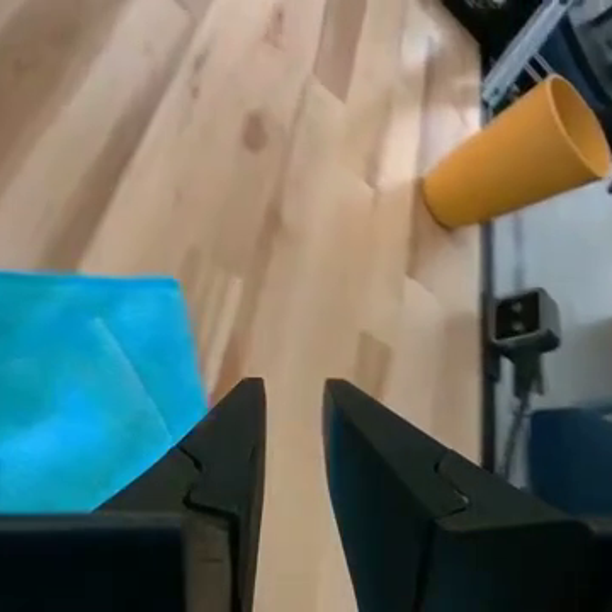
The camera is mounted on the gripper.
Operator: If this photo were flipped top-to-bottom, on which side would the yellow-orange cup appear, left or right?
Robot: Right
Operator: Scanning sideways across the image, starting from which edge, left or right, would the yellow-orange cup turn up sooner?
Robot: Right
